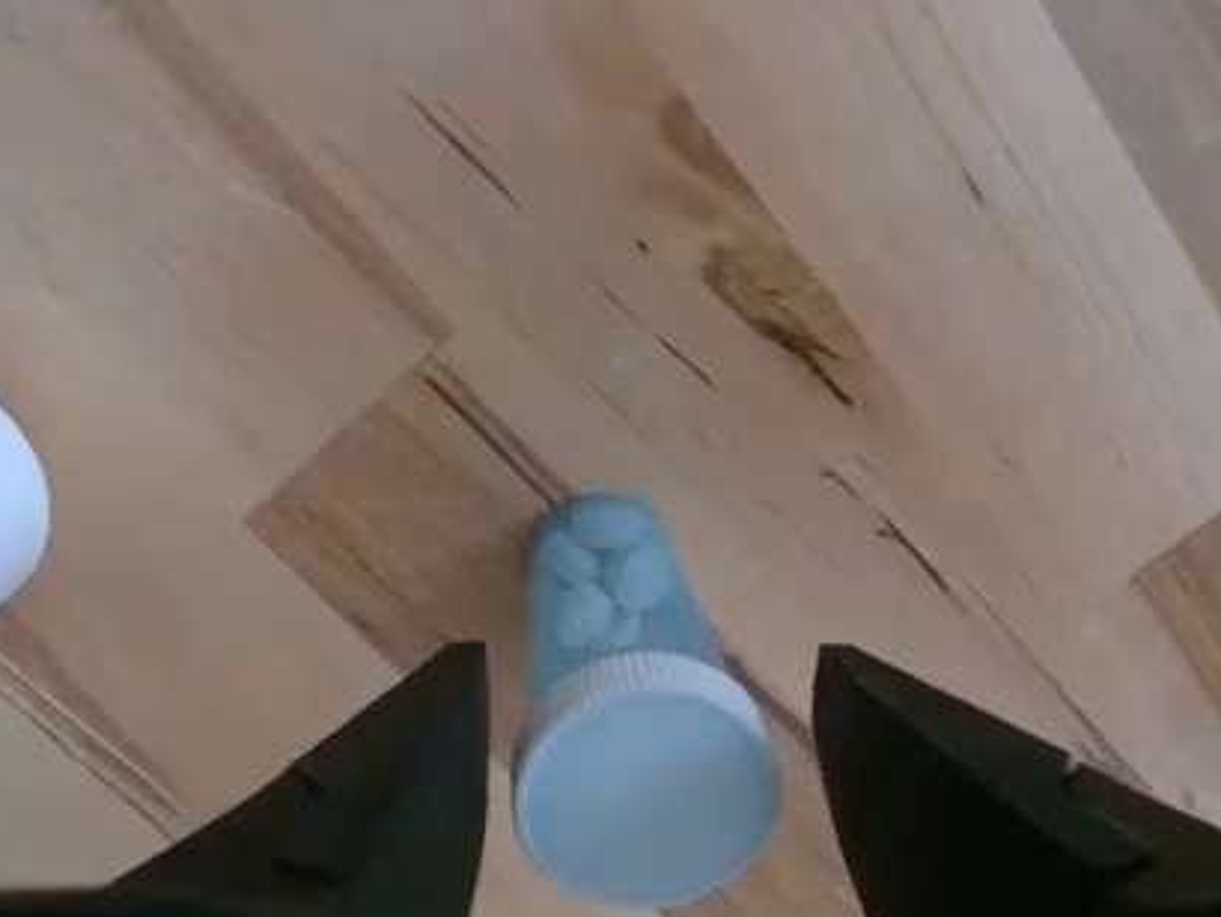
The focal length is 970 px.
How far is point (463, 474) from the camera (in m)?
0.145
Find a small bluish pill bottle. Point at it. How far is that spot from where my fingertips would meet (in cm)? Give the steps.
Where the fingertips would meet: at (662, 680), depth ≈ 10.9 cm
Small bluish pill bottle: at (629, 719), depth ≈ 9.2 cm
Ahead = object depth - fingertip depth = 9.2 - 10.9 = -1.7 cm
Right of the fingertips ≈ -0.5 cm
Down from the fingertips ≈ 0.1 cm
Straight-line distance = sqrt(ahead^2 + right^2 + down^2) = sqrt((-1.7)^2 + (-0.5)^2 + 0.1^2) = 1.8 cm
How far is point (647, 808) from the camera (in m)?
0.095
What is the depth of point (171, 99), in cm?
12.5
